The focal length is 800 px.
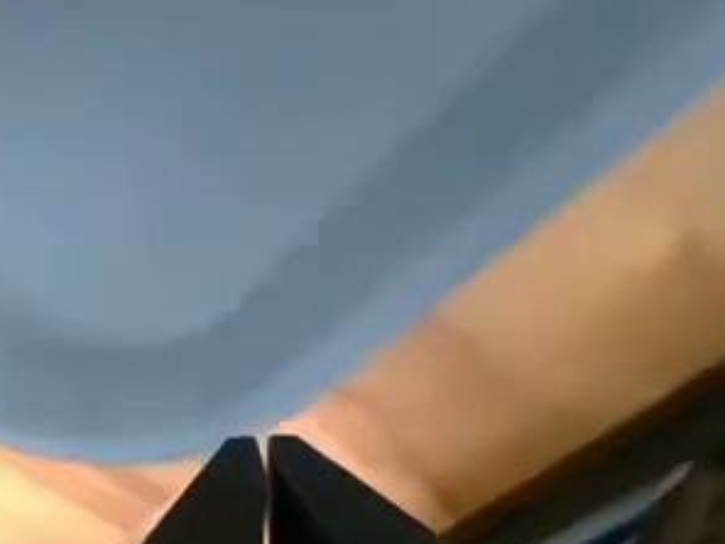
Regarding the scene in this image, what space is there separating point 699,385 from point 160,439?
12.7 cm

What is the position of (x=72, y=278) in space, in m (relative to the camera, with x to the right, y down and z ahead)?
(-0.068, 0.001, 0.178)

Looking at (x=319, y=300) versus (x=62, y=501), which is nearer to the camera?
(x=319, y=300)

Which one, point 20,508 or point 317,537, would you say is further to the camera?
point 20,508

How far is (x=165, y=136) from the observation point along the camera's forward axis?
0.157 m

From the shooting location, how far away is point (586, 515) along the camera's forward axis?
0.641 ft

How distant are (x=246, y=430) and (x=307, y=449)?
10.6cm

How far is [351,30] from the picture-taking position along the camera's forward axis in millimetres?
146

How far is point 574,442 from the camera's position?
0.649ft

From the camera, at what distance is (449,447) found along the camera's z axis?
201mm

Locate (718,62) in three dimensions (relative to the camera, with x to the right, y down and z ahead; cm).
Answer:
(5.6, -3.4, 14.7)

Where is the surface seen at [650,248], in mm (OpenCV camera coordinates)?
(54, -4, 168)

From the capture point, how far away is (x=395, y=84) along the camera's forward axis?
0.151m

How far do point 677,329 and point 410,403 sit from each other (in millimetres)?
57

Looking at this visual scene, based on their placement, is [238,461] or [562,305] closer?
[238,461]

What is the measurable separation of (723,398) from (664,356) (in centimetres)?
1.6

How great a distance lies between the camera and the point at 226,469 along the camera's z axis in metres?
0.086

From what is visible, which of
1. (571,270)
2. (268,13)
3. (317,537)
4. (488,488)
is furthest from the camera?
(488,488)

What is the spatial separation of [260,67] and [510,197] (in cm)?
5.2

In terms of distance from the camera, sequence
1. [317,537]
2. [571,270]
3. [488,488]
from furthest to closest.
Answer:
[488,488] > [571,270] > [317,537]

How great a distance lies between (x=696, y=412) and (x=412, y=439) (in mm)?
61

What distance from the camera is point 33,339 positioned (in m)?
0.189

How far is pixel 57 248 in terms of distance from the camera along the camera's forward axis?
0.173 m
